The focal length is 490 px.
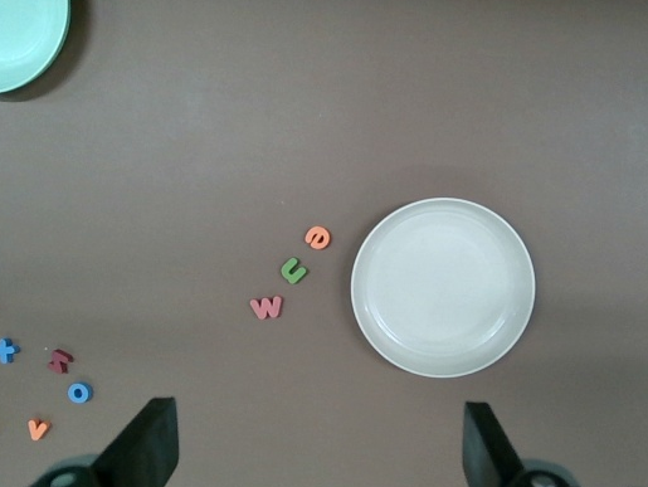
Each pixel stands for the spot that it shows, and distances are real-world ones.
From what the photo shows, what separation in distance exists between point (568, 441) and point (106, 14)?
717mm

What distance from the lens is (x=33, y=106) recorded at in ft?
1.91

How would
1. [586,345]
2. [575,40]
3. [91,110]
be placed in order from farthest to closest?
[91,110]
[586,345]
[575,40]

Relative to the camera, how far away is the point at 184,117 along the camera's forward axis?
560 mm

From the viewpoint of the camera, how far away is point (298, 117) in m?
0.54

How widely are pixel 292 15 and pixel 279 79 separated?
7.1 centimetres

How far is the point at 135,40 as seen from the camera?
1.830 feet

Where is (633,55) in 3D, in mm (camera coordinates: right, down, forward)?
(330, -200, 490)

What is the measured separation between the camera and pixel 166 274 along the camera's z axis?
0.58 m

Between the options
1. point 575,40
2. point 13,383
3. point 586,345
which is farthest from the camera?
point 13,383

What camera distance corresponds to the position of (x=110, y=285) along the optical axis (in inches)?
23.40

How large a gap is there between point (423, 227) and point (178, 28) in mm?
353

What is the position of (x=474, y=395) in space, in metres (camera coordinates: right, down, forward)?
(0.174, 0.175, 0.552)

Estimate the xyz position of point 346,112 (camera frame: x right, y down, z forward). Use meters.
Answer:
(0.026, -0.145, 0.536)

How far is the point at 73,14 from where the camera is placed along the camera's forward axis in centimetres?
56.4

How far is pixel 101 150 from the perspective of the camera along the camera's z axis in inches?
22.73

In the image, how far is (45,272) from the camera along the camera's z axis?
1.978ft

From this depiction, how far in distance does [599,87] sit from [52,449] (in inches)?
30.42

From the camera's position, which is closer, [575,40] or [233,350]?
[575,40]

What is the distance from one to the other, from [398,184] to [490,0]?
0.719 ft

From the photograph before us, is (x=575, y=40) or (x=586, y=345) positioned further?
(x=586, y=345)

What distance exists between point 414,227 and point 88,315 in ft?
1.32
